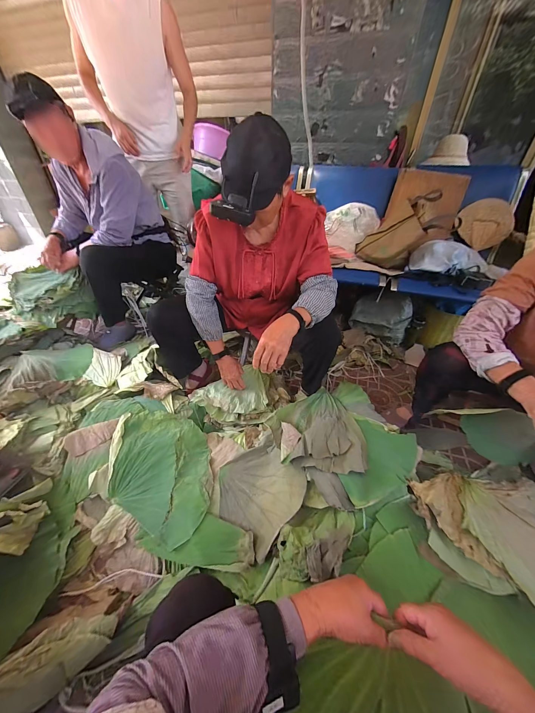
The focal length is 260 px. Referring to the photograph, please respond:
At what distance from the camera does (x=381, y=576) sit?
0.56m

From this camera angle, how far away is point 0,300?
5.570ft

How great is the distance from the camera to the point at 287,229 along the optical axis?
788 mm

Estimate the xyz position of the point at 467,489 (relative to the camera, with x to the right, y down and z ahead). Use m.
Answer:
(0.589, 0.393, 0.753)

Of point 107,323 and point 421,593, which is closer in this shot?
point 421,593

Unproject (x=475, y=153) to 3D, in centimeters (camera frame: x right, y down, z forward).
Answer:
(140.6, -137.3, 172.8)

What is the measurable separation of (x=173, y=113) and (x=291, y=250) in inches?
45.67

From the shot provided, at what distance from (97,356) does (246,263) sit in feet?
2.84

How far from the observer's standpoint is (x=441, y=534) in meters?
0.58

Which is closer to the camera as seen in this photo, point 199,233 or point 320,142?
point 199,233

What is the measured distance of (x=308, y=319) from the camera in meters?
0.73

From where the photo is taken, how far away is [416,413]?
94.2 cm

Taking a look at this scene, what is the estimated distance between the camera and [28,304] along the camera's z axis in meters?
1.19

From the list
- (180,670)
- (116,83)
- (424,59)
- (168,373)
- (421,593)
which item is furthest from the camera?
(424,59)

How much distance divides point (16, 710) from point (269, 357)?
2.686 ft

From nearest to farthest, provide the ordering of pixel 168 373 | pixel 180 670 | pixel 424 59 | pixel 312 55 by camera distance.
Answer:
pixel 180 670 < pixel 168 373 < pixel 312 55 < pixel 424 59

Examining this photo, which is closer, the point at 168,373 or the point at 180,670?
the point at 180,670

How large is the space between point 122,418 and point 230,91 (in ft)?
6.24

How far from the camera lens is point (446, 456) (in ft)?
3.09

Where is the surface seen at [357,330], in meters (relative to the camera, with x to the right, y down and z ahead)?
(0.469, -0.135, 1.339)

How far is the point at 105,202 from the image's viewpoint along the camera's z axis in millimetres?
1103

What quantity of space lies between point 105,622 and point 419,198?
5.945 feet

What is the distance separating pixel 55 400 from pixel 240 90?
6.311 ft
